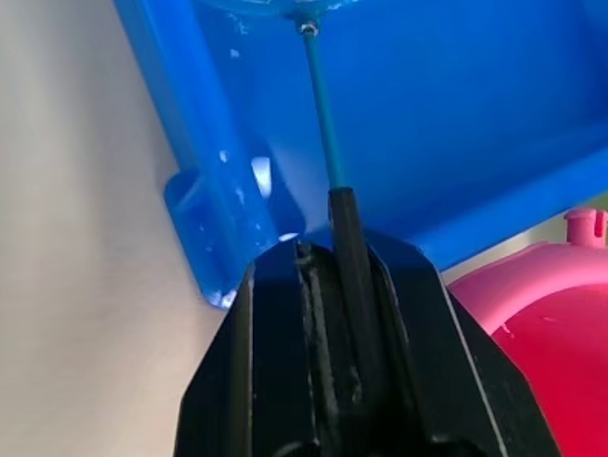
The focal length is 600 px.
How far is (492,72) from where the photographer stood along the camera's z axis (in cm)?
22.9

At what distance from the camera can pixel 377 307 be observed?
0.07 metres

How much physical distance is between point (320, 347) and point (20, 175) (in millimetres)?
140

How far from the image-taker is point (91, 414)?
0.17 meters

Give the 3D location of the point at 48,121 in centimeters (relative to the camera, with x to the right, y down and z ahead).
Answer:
(-7.7, -3.2, 17.8)

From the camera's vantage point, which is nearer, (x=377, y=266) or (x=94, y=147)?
(x=377, y=266)

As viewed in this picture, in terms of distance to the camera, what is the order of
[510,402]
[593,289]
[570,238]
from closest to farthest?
[510,402] → [593,289] → [570,238]

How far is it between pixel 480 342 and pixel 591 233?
0.14 m

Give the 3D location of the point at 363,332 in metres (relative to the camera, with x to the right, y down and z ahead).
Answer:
(0.007, 0.012, 0.067)

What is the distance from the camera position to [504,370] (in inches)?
2.51

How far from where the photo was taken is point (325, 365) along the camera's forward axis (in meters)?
0.07

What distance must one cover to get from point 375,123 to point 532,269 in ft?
0.30

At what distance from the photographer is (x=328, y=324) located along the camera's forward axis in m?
0.07

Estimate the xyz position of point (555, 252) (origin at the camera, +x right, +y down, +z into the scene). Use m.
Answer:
(0.058, 0.005, 0.138)

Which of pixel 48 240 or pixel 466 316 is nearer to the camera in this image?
pixel 466 316

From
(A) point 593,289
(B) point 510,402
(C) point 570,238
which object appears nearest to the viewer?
(B) point 510,402

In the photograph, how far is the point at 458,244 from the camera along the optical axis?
0.488 feet

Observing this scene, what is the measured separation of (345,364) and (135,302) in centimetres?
12.8

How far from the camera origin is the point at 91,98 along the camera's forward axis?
0.18 metres

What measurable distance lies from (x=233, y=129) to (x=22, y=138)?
0.08m

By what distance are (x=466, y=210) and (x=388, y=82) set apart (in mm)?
73

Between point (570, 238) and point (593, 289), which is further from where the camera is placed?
point (570, 238)

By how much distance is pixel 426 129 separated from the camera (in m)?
0.22
